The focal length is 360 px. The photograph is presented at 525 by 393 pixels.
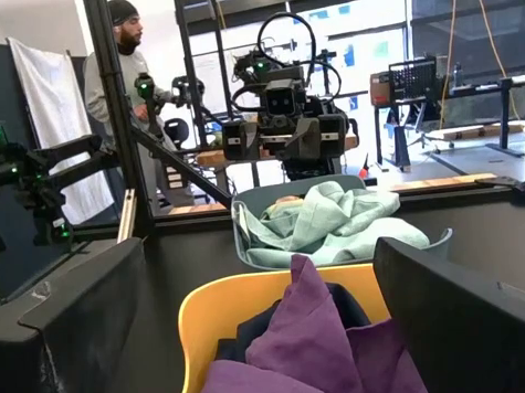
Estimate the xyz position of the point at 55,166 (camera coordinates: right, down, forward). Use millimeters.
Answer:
(-481, -71, 800)

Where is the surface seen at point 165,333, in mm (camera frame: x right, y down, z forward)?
(-114, 160, 412)

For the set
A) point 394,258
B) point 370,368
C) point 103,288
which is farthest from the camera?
point 370,368

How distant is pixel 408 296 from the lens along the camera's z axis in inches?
3.72

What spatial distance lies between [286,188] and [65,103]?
2.048 metres

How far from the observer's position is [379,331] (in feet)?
0.704

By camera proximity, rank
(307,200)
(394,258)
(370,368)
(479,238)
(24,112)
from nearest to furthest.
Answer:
(394,258)
(370,368)
(307,200)
(479,238)
(24,112)

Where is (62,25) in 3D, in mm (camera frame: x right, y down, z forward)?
(-1237, -1057, 2122)

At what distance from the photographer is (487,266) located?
18.00 inches

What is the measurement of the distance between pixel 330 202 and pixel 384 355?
0.697ft

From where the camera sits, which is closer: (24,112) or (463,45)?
(24,112)

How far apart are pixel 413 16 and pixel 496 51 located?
71.4cm

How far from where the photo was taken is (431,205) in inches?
27.15

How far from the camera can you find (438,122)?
9.908 ft

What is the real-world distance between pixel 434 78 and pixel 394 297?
9.833 feet

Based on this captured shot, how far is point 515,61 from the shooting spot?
2.990 metres

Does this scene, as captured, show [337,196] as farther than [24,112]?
No

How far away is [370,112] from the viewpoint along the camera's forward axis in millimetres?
3085

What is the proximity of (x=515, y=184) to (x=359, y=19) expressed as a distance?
8.860 ft

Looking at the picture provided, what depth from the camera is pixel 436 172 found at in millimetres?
2778

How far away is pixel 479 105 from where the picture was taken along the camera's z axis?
9.965 feet

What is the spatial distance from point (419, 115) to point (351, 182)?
9.038 ft

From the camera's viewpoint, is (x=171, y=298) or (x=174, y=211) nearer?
(x=171, y=298)
